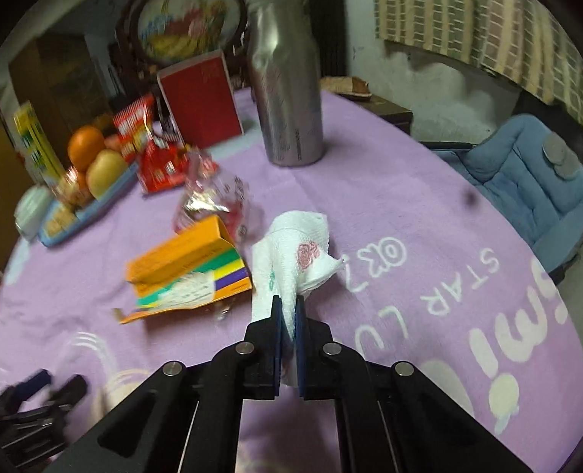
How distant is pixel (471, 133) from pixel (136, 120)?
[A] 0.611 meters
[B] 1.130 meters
[B] 1.130 meters
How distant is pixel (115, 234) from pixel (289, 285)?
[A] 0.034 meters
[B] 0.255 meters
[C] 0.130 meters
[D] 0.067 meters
[B] 0.255 meters
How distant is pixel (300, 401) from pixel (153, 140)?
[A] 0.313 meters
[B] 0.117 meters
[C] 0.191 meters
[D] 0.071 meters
[A] 0.313 meters
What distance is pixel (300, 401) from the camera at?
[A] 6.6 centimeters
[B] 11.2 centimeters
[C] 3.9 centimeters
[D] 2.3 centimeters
[B] 11.2 centimeters
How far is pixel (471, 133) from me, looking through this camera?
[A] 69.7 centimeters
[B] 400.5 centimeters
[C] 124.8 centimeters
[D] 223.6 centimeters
[A] 69.7 centimeters
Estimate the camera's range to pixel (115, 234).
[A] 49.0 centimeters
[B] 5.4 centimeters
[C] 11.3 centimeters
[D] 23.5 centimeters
[D] 23.5 centimeters
